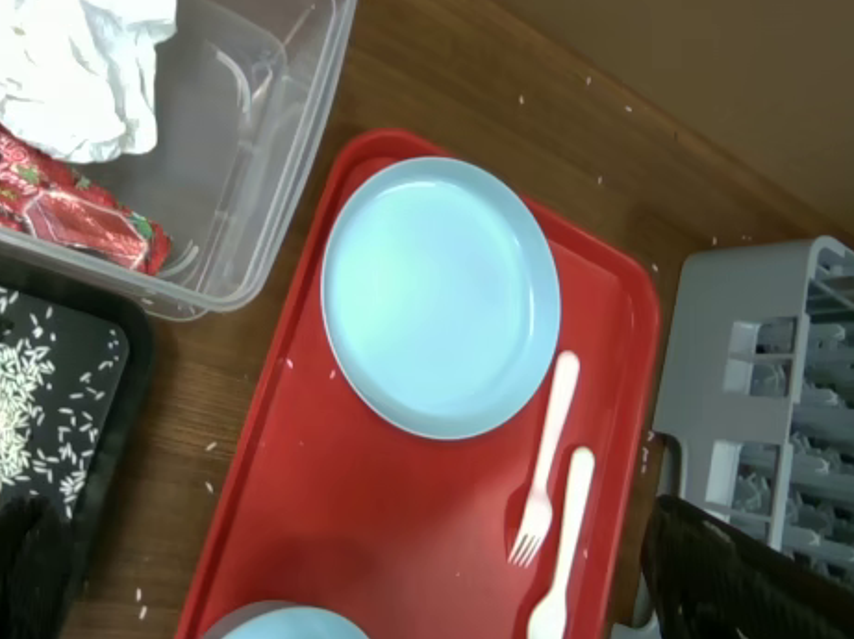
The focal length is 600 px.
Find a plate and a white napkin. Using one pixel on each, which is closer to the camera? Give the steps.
Plate: pixel (439, 273), depth ≈ 41.0 cm
White napkin: pixel (28, 50), depth ≈ 28.1 cm
Compare the depths: 28.1 < 41.0
Closer to the camera: white napkin
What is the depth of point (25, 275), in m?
0.30
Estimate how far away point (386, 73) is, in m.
0.41
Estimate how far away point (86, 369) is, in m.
0.32
